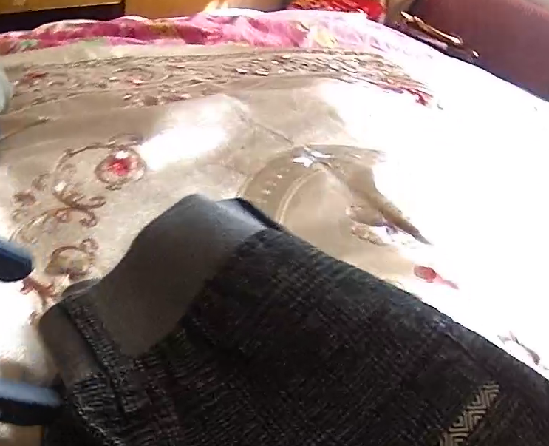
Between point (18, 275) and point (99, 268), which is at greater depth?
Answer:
point (99, 268)
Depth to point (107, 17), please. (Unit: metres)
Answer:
1.266m
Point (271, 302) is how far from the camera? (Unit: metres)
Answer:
0.199m
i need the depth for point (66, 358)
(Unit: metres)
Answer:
0.191m
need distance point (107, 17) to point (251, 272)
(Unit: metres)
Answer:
1.248m
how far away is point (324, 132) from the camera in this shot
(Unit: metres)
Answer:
0.459m
